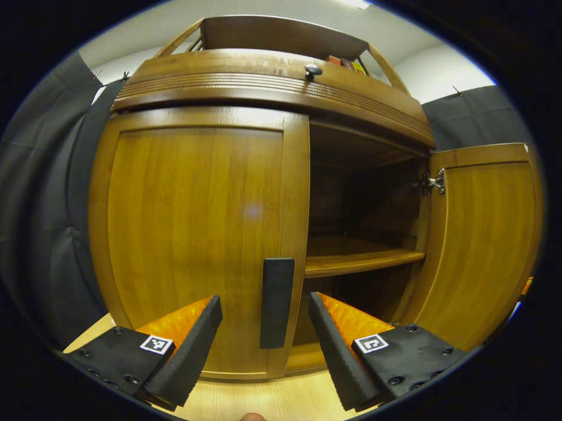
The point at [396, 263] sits 27.3 centimeters from the camera.
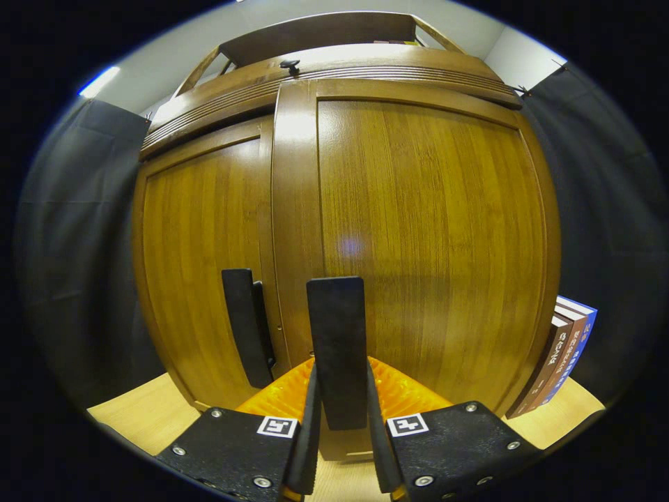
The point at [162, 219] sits 23.9 centimeters from the camera.
